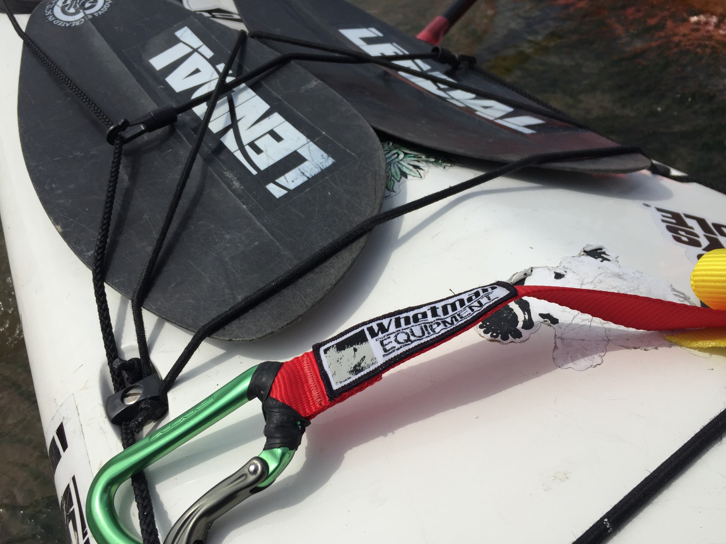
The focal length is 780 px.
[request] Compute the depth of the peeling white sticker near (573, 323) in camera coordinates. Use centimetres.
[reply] 45.7 centimetres
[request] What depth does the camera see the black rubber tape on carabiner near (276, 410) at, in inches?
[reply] 15.5 inches
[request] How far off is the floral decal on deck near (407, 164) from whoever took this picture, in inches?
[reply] 22.3 inches
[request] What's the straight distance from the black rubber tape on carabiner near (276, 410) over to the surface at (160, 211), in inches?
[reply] 7.1 inches
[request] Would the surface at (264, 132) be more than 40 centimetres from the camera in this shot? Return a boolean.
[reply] true
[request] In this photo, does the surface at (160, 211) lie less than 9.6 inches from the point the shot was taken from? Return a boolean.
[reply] false
